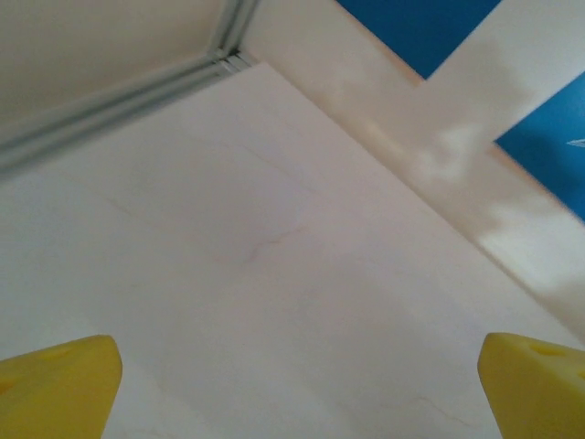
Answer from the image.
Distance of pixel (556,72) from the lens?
It's roughly 42.1 cm from the lens.
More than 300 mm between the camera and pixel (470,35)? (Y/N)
Y.
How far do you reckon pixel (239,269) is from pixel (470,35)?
39.6 cm
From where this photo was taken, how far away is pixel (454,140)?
Looks like 51.4 cm.
